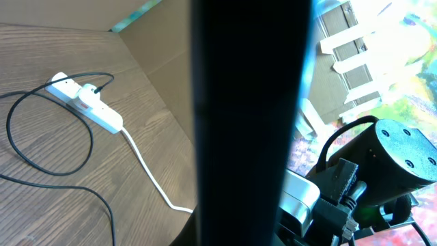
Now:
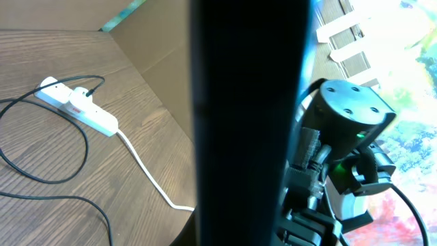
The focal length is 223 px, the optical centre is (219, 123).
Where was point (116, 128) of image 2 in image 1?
[120, 126]
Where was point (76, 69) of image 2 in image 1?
[85, 66]
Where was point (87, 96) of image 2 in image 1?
[95, 92]
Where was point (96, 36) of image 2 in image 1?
[106, 36]
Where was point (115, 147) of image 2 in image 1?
[119, 144]
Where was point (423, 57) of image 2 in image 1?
[424, 72]
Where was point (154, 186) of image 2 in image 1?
[154, 185]
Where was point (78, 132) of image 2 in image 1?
[84, 128]
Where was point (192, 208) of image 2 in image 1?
[190, 210]
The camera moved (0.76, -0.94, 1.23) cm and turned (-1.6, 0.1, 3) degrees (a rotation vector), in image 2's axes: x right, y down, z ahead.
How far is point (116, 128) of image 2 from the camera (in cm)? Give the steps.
In image 1: (120, 126)
Lens distortion: small
Corrected for the turn = (120, 126) rotated by (1.6, -0.1, -3) degrees = (120, 125)
Disparity in x = 120 - 116 = 4 px, too small to triangulate
Estimated depth ~ 63.2 cm
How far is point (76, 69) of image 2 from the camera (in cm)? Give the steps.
In image 1: (85, 66)
Lens distortion: small
Corrected for the turn = (85, 66) rotated by (1.6, -0.1, -3) degrees = (81, 66)
Disparity in x = 81 - 76 = 5 px, too small to triangulate
Estimated depth ~ 64.9 cm
